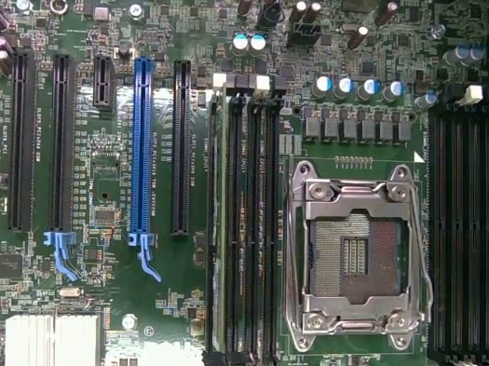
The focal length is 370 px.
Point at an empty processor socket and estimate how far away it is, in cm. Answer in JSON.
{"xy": [357, 244], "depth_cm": 20.1}
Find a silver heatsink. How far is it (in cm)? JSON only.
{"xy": [50, 359], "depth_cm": 18.4}
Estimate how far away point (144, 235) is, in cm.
18.6
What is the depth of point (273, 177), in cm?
19.9
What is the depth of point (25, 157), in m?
0.190
